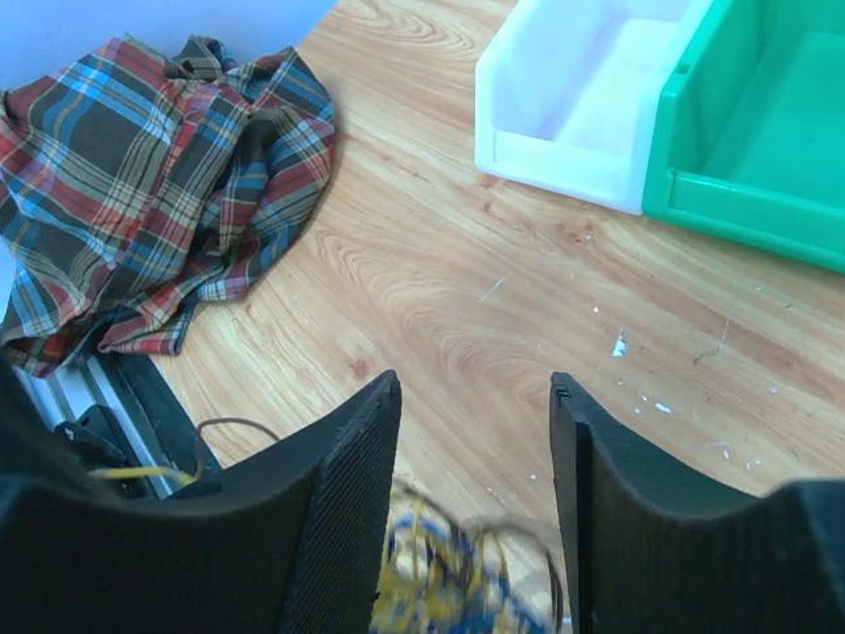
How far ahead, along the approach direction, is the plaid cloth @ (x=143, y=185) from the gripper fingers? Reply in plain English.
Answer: In the pointing direction, the distance still to close between the jaws and the plaid cloth is 26.1 cm.
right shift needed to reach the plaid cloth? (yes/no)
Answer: no
